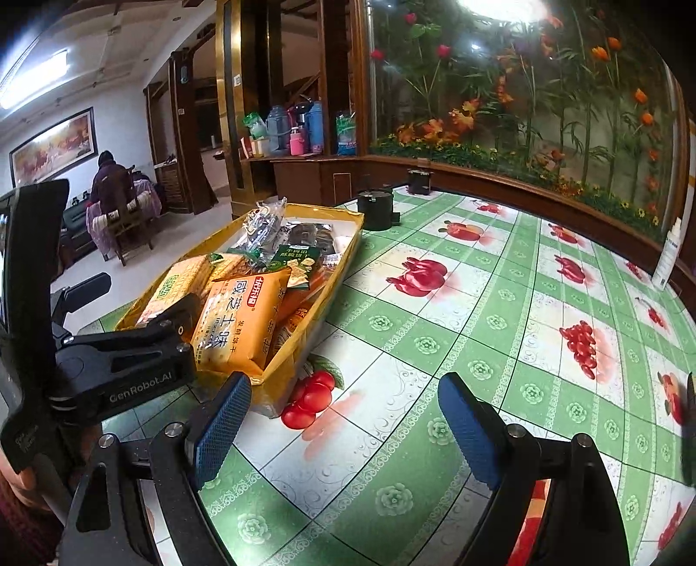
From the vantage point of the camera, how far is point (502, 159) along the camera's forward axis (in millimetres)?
1015

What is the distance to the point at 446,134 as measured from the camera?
42.96 inches

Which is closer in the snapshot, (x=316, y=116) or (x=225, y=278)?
(x=225, y=278)

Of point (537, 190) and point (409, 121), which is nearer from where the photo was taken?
point (537, 190)

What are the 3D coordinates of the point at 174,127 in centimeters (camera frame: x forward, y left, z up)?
(250.3, 230.3, 234.6)

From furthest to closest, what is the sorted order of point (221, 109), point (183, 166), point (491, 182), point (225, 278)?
point (183, 166) → point (221, 109) → point (491, 182) → point (225, 278)

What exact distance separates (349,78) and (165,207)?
3.639m

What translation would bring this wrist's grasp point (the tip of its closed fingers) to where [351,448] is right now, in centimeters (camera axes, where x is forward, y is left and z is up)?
(2.5, -0.4, -6.0)

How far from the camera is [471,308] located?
26.2 cm

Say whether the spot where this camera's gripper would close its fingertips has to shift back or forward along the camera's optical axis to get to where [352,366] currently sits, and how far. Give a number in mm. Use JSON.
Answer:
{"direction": "forward", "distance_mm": 82}

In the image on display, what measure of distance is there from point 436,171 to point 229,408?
4.590 ft

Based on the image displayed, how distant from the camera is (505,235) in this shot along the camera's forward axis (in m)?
0.419

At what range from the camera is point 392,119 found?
1244 millimetres

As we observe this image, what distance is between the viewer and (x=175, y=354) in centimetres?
10.3

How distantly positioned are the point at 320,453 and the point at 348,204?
1.497 ft

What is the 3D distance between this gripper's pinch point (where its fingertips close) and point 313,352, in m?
0.100

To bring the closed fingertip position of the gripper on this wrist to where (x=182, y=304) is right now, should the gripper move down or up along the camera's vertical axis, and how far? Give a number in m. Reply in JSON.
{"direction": "up", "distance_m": 0.034}

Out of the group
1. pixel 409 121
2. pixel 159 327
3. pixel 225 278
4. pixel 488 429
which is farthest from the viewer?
pixel 409 121

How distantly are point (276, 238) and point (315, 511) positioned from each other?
0.296 metres

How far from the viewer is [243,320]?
0.182 m

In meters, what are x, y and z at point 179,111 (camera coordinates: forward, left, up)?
(2.360, 2.177, 2.496)

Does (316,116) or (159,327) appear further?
(316,116)

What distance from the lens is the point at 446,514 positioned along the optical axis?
0.111 m

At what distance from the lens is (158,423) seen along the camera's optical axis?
0.160m

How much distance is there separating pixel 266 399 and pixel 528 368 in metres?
0.217

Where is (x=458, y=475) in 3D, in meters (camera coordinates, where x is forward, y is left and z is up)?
(0.131, -0.073, -0.111)

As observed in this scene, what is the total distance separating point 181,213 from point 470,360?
14.078ft
